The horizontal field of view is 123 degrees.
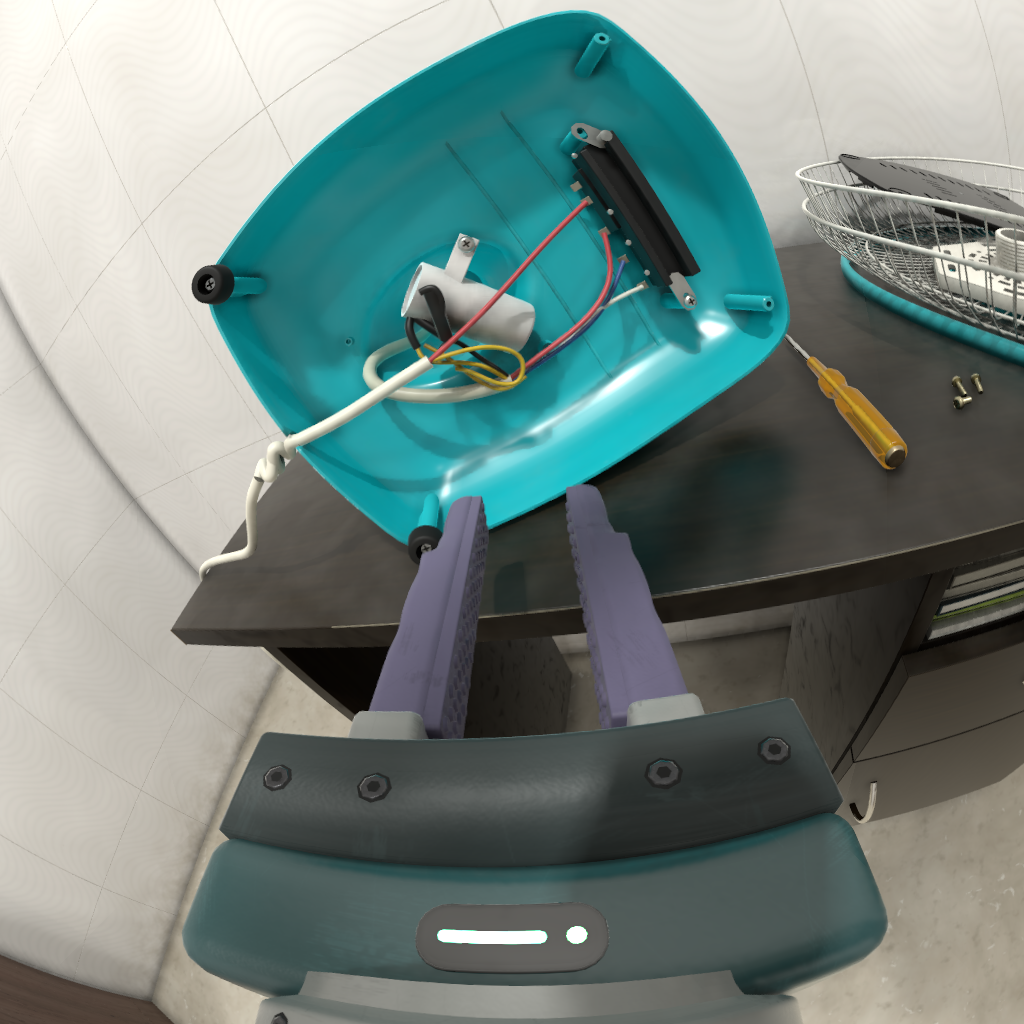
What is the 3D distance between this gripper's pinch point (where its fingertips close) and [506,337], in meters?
0.091

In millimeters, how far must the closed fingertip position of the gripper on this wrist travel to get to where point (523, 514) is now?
62

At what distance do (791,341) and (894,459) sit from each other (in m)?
0.126

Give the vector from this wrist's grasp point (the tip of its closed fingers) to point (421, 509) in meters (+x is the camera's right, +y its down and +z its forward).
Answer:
(-0.053, -0.001, 0.083)

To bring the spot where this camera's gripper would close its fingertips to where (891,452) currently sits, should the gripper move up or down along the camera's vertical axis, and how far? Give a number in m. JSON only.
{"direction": "up", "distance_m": 0.025}

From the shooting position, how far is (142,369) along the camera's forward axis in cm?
69.6

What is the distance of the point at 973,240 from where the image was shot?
235 mm

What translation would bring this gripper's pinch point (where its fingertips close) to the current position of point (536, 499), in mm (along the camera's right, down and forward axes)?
(7, -6, 57)

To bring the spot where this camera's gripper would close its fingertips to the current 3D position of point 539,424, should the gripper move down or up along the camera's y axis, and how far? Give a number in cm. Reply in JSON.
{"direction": "up", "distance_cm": 4.7}

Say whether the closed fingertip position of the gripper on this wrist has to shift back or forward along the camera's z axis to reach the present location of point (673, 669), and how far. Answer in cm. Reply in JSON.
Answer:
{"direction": "back", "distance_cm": 8.8}

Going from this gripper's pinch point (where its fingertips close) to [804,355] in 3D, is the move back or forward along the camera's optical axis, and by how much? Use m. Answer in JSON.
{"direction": "forward", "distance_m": 0.063}

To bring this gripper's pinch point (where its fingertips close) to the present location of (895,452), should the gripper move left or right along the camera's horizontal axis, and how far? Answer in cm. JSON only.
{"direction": "right", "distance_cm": 15.2}

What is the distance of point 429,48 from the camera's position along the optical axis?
0.342m

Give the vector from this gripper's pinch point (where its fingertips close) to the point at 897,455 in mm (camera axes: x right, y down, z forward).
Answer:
(154, -23, -16)

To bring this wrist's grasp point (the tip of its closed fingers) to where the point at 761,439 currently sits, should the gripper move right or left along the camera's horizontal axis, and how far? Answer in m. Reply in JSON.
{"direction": "right", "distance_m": 0.114}

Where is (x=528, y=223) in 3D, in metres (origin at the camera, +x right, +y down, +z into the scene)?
(0.008, -0.147, 0.213)

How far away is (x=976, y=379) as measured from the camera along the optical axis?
6.45 inches

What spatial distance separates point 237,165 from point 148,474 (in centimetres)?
76.5

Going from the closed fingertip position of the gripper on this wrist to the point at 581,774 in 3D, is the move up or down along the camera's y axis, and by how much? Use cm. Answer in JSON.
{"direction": "down", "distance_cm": 3.3}
